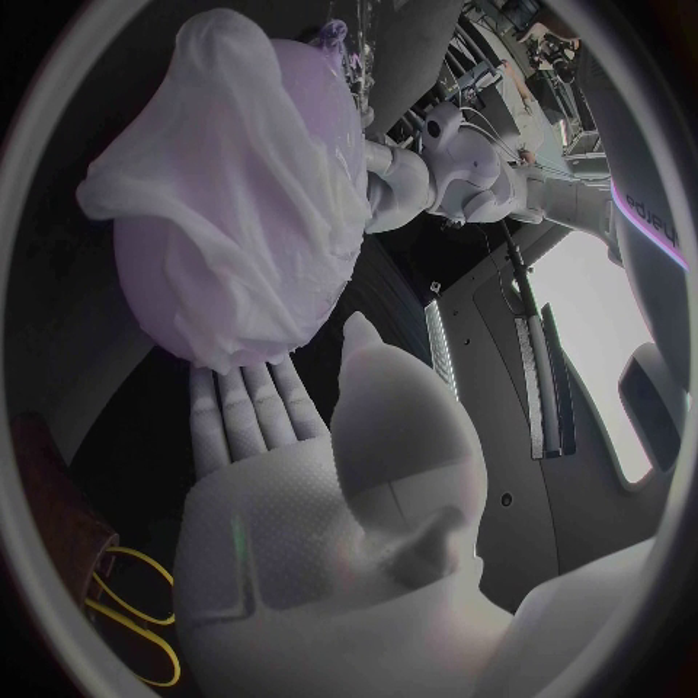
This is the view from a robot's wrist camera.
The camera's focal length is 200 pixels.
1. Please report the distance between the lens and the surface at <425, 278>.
approximately 279.1 cm
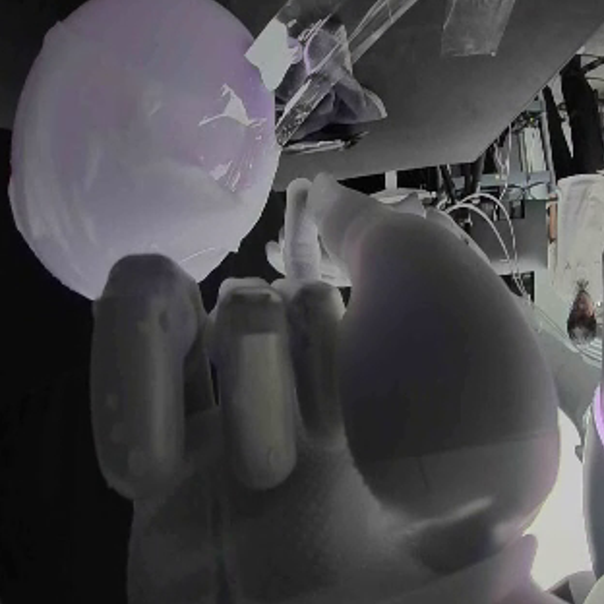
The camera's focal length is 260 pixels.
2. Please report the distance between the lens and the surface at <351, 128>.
approximately 30.9 cm
